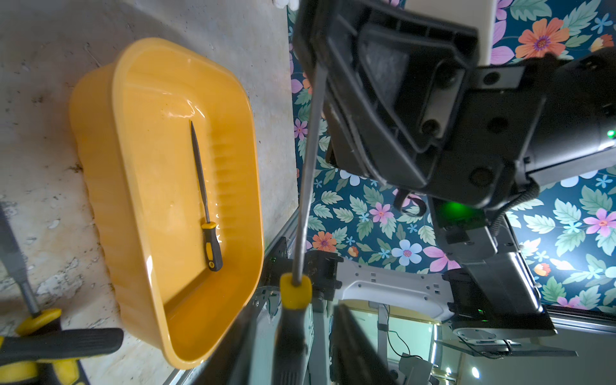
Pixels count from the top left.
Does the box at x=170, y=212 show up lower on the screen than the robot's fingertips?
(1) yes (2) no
2
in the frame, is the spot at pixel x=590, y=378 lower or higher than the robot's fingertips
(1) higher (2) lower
2
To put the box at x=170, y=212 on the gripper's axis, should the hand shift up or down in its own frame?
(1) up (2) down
2
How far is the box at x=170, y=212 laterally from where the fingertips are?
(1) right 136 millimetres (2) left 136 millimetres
2
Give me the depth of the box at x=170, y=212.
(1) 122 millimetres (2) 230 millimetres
2
